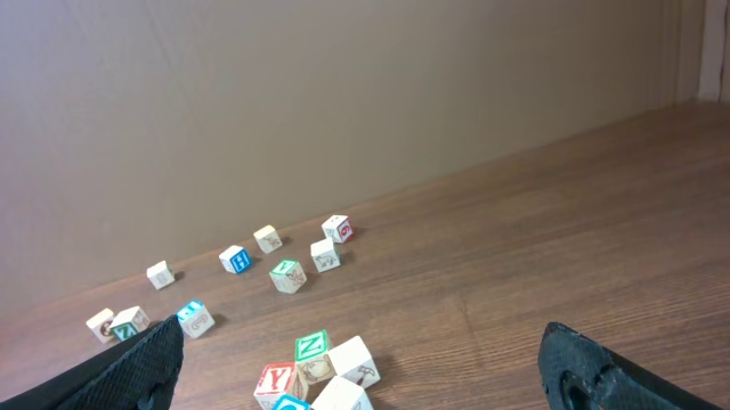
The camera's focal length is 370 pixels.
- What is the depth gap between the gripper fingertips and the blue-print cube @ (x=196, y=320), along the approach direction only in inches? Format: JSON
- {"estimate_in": 10.6}
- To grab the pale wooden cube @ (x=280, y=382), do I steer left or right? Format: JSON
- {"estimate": "left"}
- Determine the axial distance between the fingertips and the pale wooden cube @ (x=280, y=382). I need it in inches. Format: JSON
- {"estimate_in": 5.6}
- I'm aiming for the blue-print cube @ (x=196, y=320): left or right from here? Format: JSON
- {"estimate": "left"}
